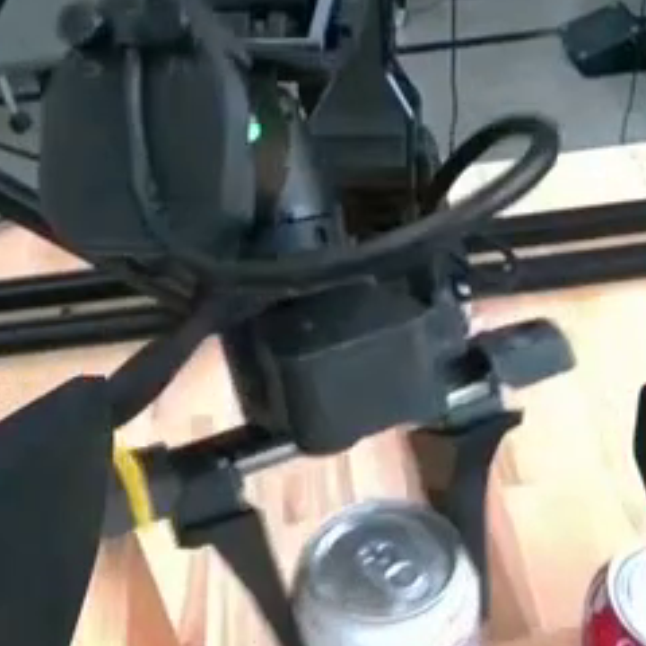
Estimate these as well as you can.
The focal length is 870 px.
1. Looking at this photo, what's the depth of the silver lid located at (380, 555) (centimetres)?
It's 30 cm away.
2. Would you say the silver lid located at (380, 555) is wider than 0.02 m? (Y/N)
Y
